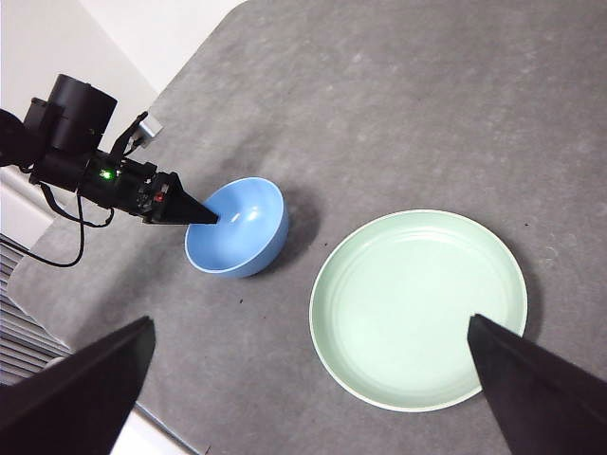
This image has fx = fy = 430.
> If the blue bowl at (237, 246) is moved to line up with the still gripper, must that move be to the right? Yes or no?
yes
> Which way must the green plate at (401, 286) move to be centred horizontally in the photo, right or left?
left
